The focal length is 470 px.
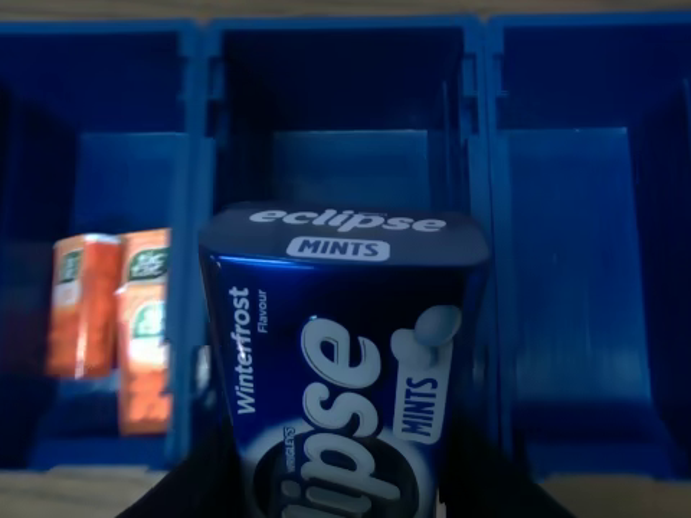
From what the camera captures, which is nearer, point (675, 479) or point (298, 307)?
point (298, 307)

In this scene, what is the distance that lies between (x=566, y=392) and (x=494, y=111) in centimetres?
13.7

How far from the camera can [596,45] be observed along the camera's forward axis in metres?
0.172

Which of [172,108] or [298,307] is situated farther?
[172,108]

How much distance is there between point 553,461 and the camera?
0.188 metres

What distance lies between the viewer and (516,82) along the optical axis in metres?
0.197

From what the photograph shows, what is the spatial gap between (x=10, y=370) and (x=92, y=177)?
0.329 ft

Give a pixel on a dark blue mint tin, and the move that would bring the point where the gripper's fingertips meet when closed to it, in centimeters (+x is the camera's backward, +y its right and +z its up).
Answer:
(347, 359), offset (3.6, -0.3, 1.8)

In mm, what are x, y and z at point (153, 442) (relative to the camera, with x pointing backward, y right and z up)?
(-199, -81, -77)

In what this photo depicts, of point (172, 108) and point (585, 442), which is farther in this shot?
point (172, 108)

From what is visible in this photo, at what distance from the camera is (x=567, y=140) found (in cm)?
23.8

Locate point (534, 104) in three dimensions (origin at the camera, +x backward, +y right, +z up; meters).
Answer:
(-0.214, 0.087, 0.071)

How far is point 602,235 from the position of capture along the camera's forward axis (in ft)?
0.754

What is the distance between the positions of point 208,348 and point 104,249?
3.69 inches

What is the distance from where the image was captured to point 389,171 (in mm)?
242

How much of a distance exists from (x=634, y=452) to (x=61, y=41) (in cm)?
27.3

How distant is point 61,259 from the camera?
0.713ft

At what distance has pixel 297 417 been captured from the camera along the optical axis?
0.224 feet
